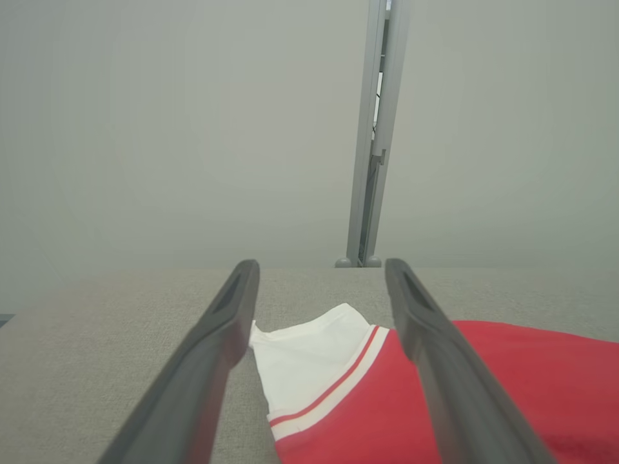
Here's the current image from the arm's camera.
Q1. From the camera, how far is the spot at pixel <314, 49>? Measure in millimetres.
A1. 603 millimetres

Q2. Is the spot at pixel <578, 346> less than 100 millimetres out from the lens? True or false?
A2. false

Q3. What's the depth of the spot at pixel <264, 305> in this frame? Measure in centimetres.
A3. 38.5 centimetres

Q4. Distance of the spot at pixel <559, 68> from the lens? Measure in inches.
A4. 24.3 inches

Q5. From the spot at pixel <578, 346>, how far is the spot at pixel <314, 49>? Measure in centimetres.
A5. 60.7 centimetres

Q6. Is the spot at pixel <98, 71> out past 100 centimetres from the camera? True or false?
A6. false

